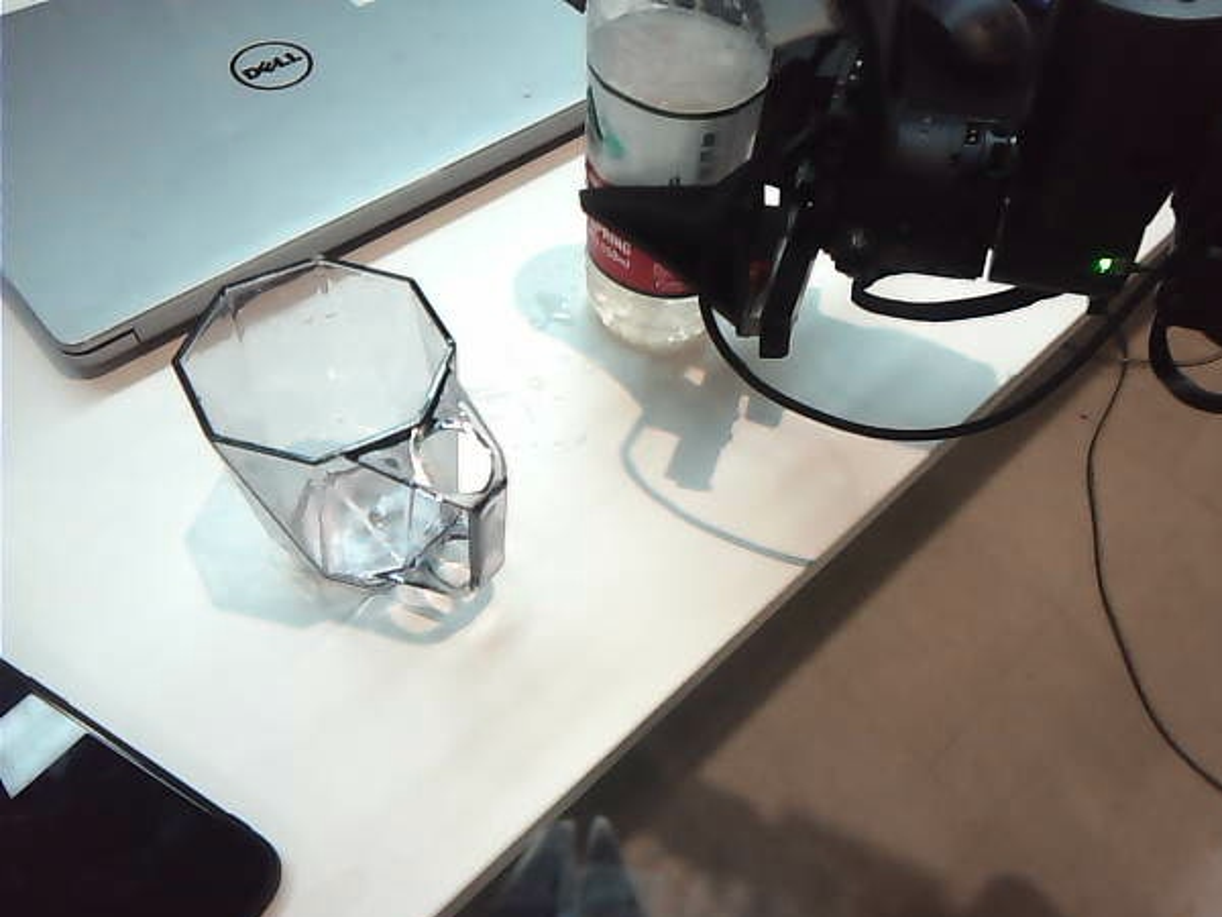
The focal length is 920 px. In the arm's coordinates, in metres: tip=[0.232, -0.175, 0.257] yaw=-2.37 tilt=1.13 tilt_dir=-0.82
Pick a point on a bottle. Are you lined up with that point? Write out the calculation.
Bottle: pixel (662, 123)
Going straight down, the gripper lands: below the picture
Gap right in the picture ~ 0.007 m
Gap up in the picture ~ 0.280 m
Picture right, in the arm's axes = (cos(yaw), sin(yaw)) = (cos(-2.37), sin(-2.37)) = (-0.717, -0.697)
Picture up, in the arm's axes = (-sin(yaw), cos(yaw)) = (0.697, -0.717)
Move = gap right * picture right + gap up * picture up = 0.007 * (-0.717, -0.697) + 0.280 * (0.697, -0.717) = (0.190, -0.206) m
Target = tip + move = (0.232, -0.175) + (0.190, -0.206) = (0.422, -0.381) m
Distance to move = sqrt(0.190**2 + (-0.206)**2) = 0.280 m
Lined up (within 0.02 m)? 0.280 >= 0.02, so no
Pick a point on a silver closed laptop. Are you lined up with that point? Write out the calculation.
Silver closed laptop: pixel (247, 143)
Going straight down, the gripper lands: below the picture
Gap right in the picture ~ -0.190 m
Gap up in the picture ~ 0.366 m
Picture right, in the arm's axes = (cos(yaw), sin(yaw)) = (cos(-2.37), sin(-2.37)) = (-0.717, -0.697)
Picture up, in the arm's axes = (-sin(yaw), cos(yaw)) = (0.697, -0.717)
Move = gap right * picture right + gap up * picture up = -0.190 * (-0.717, -0.697) + 0.366 * (0.697, -0.717) = (0.391, -0.130) m
Target = tip + move = (0.232, -0.175) + (0.391, -0.130) = (0.623, -0.305) m
Distance to move = sqrt(0.391**2 + (-0.130)**2) = 0.412 m
Lined up (within 0.02 m)? 0.412 >= 0.02, so no
